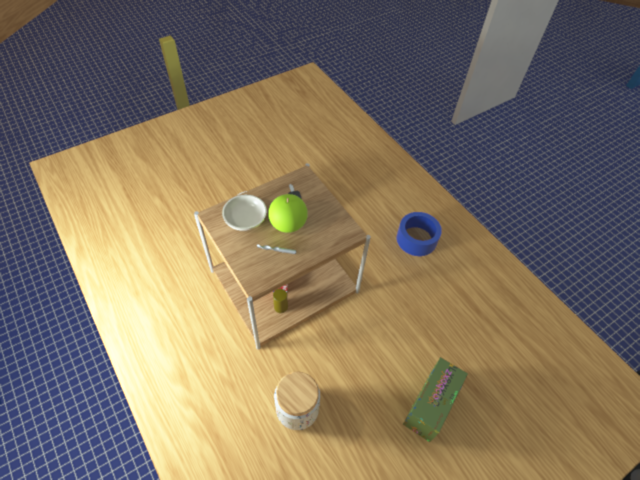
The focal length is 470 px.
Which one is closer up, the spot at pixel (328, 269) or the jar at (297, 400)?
the jar at (297, 400)
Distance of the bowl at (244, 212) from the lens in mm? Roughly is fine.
roughly 929mm
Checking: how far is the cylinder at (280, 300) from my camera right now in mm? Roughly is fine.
roughly 985mm
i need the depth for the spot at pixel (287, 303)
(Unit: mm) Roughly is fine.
roughly 1017mm
